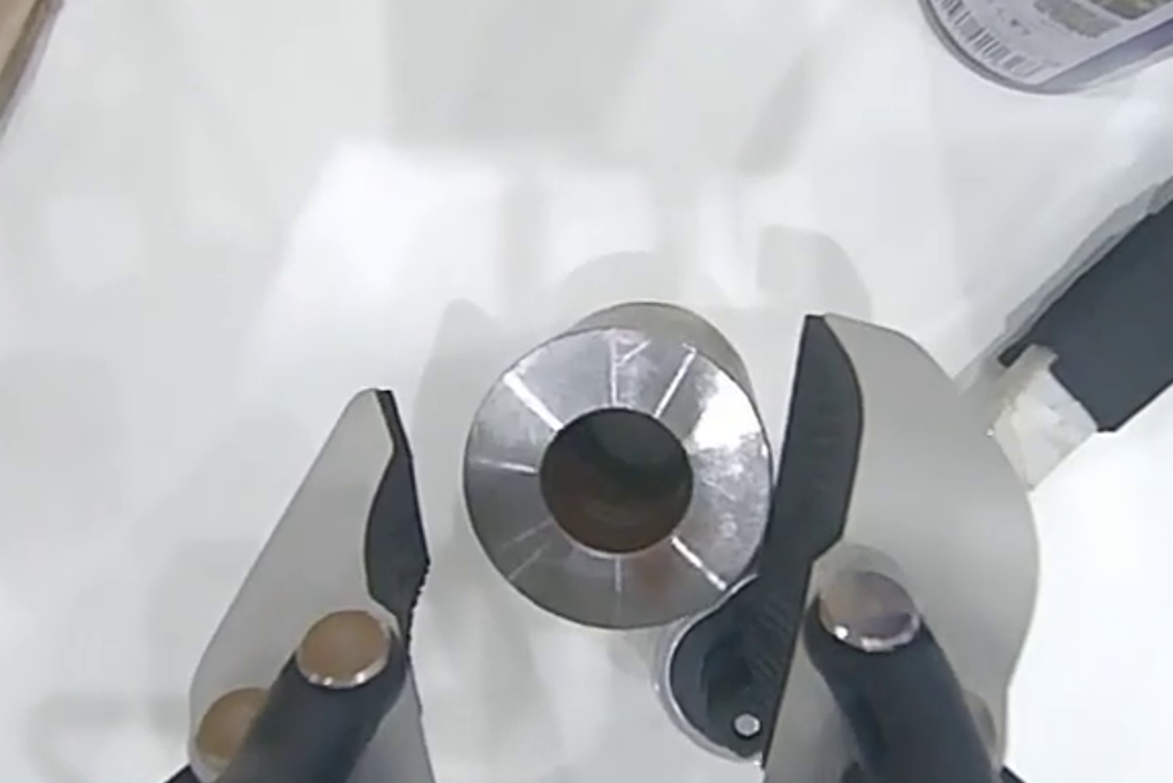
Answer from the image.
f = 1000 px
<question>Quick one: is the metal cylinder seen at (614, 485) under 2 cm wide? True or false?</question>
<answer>false</answer>
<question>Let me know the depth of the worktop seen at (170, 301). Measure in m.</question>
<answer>0.174 m</answer>
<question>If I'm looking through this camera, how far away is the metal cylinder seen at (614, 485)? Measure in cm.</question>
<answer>12.0 cm</answer>
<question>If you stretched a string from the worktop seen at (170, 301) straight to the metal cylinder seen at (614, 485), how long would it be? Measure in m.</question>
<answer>0.100 m</answer>
